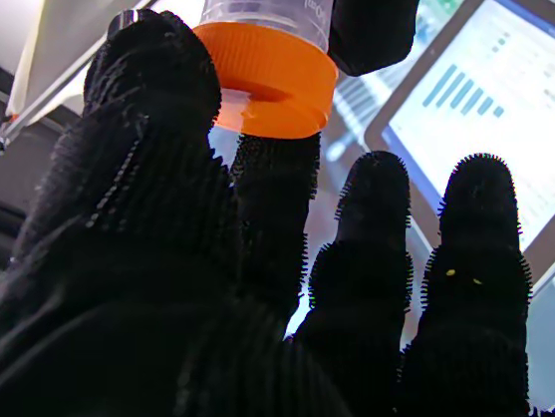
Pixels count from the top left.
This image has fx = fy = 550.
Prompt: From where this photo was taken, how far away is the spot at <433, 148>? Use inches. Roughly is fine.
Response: Approximately 31 inches.

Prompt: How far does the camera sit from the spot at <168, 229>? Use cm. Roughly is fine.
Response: Estimated at 7 centimeters.

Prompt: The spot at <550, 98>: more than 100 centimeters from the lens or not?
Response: nope

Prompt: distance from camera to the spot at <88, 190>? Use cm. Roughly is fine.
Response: Somewhere near 7 centimeters.

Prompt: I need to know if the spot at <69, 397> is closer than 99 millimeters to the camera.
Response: yep

